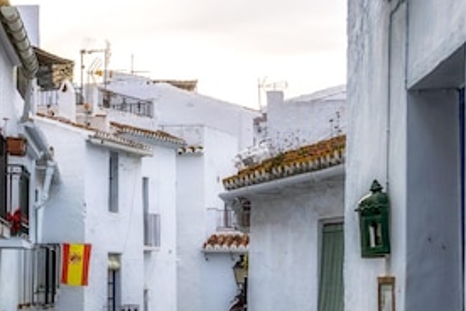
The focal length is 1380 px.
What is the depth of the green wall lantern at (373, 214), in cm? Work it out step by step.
Endpoints: (373, 180), (374, 258)
Physical span ~ 40.2 cm
Apparent span = sqrt((374 - 373)**2 + (258 - 180)**2) = 78 px
Distance = focal length * physical span / apparent span = 1380 * 40.2 / 78 = 711.2 cm
